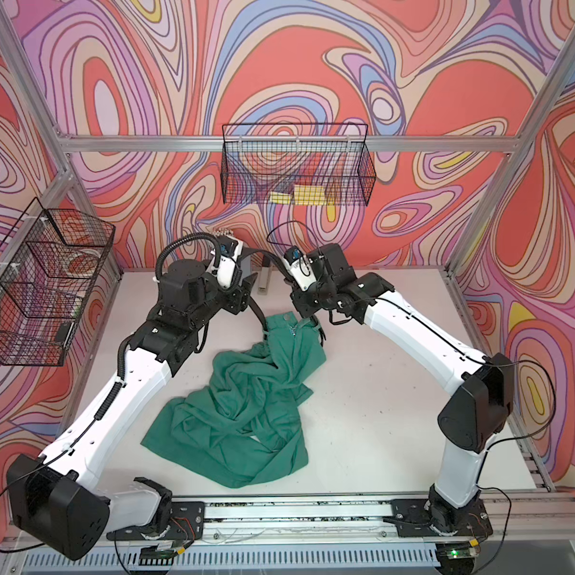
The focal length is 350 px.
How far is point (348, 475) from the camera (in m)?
0.816
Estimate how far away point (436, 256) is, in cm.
125.3
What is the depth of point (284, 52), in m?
0.791
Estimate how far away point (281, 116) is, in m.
0.895
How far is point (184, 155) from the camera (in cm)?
96.1
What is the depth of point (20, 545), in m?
0.724
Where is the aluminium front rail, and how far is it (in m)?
(527, 518), 0.766 m
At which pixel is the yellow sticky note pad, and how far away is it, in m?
(302, 199), 0.854 m
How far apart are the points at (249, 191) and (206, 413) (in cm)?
63.2
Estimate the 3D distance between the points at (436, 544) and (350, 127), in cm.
98.4
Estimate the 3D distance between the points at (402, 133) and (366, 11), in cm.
29.0
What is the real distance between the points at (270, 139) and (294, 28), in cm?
23.0
